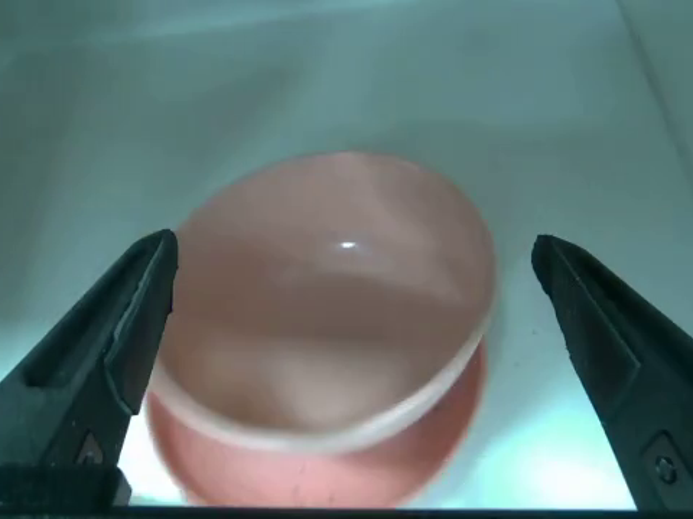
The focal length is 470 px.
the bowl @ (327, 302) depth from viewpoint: 271mm.
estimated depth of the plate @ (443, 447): 207mm.
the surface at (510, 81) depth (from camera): 403mm.
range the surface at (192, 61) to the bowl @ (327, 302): 401mm.
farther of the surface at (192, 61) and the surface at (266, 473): The surface at (192, 61).
